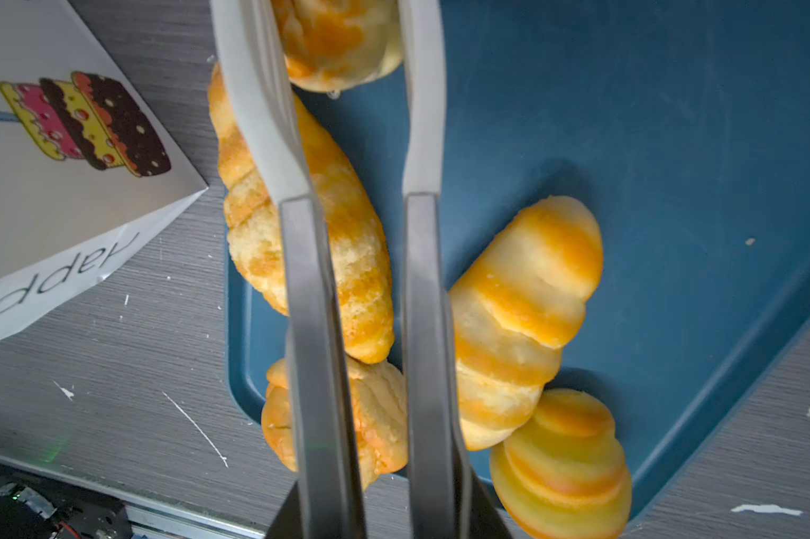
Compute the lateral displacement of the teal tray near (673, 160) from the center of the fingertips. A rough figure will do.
right: 118 mm
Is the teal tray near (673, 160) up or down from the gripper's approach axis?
up
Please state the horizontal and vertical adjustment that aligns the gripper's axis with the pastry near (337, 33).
left: 12 mm; up: 96 mm
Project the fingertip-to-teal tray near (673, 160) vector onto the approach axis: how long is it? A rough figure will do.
about 83 mm
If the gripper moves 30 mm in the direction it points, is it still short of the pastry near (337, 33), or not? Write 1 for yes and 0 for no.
1
